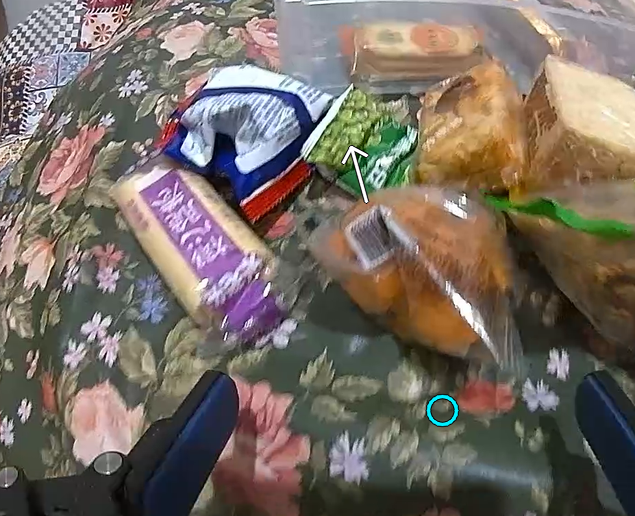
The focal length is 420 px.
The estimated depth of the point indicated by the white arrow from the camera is 191 millimetres.
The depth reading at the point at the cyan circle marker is 133 millimetres.
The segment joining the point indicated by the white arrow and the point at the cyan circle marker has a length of 122 millimetres.
